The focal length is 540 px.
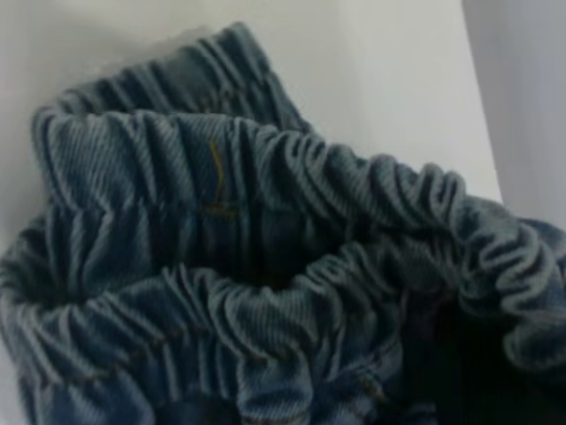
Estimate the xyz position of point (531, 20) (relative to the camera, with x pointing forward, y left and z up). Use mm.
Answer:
(349, -155, 126)

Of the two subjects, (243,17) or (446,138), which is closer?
(243,17)

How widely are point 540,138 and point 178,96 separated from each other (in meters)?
0.271

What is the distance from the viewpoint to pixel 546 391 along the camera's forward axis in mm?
96

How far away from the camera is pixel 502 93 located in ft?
1.146

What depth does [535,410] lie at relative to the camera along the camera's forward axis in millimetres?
86

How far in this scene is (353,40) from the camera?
0.844 ft

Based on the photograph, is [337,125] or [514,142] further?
[514,142]

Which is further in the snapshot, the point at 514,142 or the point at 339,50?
the point at 514,142

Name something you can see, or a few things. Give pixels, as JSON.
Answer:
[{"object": "gathered waistband", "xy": [265, 177]}]

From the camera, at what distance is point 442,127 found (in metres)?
0.310

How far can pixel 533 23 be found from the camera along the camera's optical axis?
0.348m

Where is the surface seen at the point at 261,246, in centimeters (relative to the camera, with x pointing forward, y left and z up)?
(15.7, 0.8, -0.8)

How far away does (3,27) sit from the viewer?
152 mm

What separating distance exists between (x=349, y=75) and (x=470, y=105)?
0.371 ft

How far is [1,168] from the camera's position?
15.1 centimetres

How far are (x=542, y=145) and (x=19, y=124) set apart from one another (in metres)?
0.315
